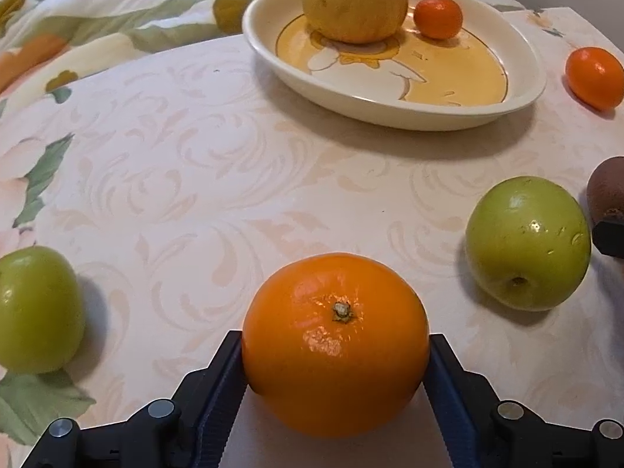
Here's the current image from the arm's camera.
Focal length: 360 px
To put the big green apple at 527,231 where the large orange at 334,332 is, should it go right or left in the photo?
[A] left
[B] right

A

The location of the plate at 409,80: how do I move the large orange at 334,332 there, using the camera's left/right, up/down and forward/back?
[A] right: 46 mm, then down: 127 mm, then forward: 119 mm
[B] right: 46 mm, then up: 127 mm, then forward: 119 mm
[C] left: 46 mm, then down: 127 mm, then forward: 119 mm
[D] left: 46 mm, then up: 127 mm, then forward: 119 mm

B

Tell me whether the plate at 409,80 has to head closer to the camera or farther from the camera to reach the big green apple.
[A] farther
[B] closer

B

